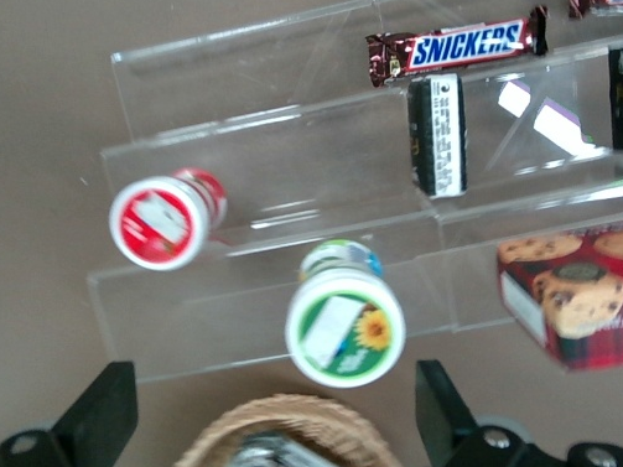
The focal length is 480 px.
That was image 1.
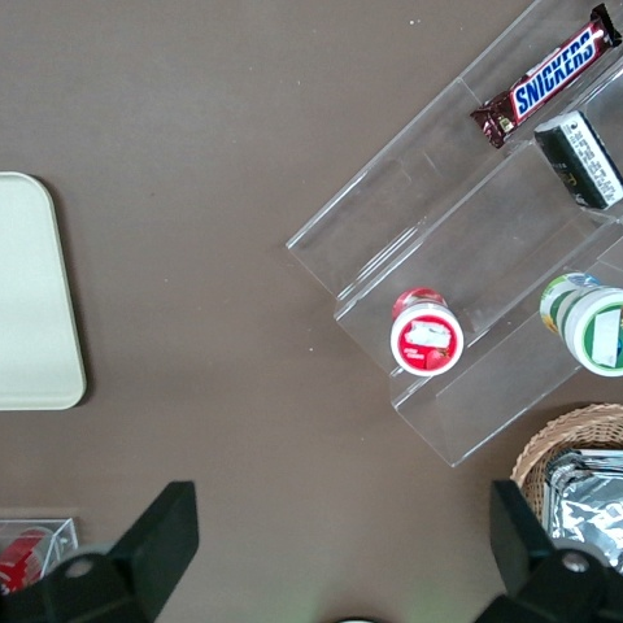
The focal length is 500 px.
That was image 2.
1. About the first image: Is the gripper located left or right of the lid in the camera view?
Right
